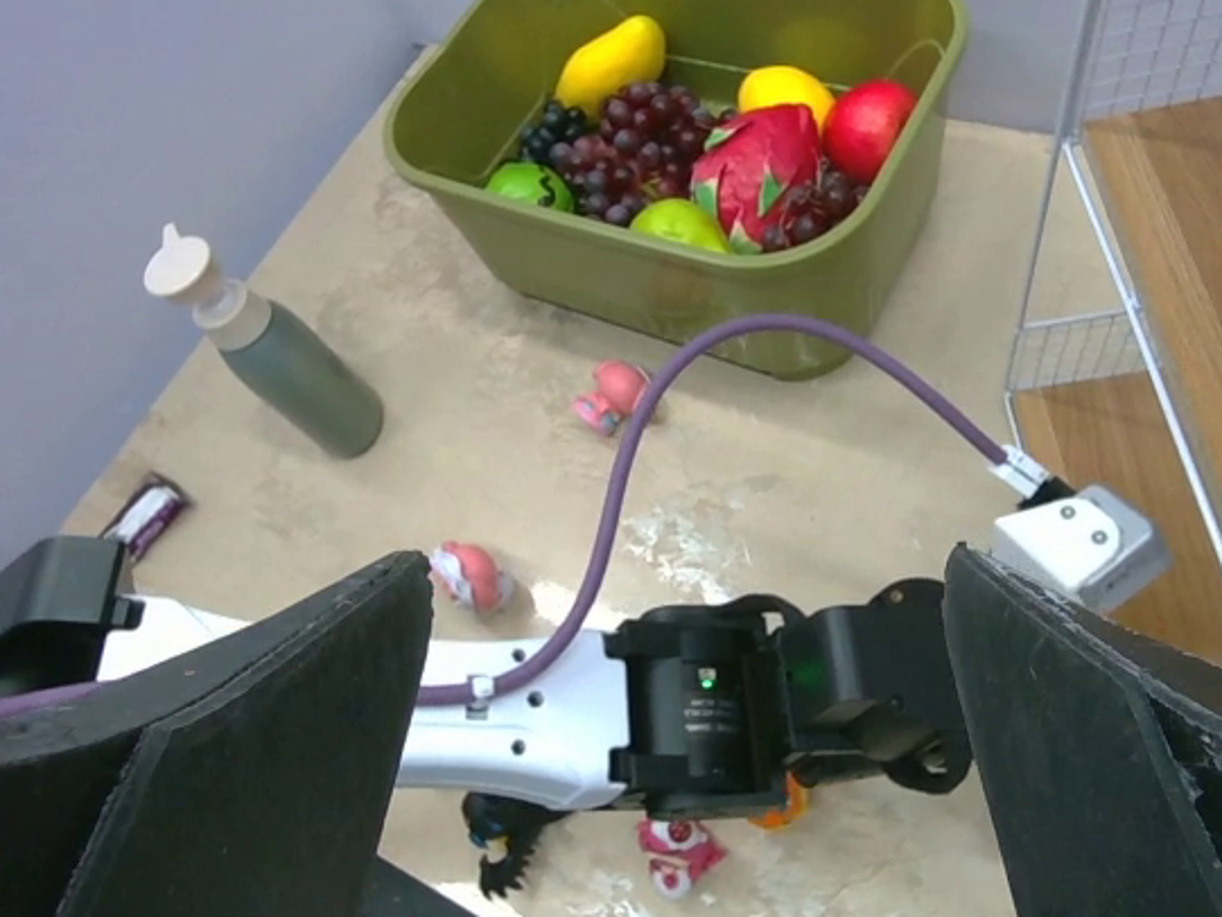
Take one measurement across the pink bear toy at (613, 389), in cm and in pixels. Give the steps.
Real size ≈ 5.4 cm
Edges: (591, 425), (631, 364)
Size in the image = √((631 − 591)² + (425 − 364)²) = 73 px
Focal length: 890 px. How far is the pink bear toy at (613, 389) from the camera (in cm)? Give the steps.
Distance from the camera = focal length × real size ÷ size in the image = 890 × 5.4 ÷ 73 = 65.8 cm
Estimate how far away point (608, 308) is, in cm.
68.5
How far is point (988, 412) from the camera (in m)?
0.62
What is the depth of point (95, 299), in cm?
76.3
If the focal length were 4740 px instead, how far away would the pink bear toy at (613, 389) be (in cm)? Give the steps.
Distance from the camera = focal length × real size ÷ size in the image = 4740 × 5.4 ÷ 73 = 350.6 cm
